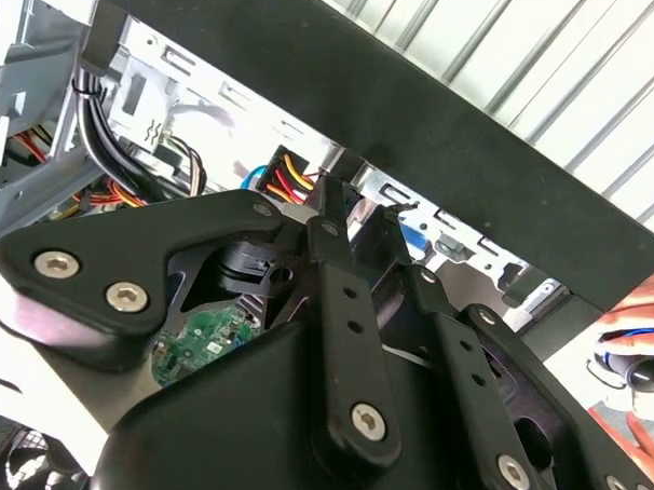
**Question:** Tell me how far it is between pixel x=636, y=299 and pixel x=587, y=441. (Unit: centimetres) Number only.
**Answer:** 34.3

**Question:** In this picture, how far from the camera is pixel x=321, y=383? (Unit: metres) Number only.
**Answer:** 0.069

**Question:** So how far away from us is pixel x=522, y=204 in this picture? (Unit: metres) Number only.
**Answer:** 0.158

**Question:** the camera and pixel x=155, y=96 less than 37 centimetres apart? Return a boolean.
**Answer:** true

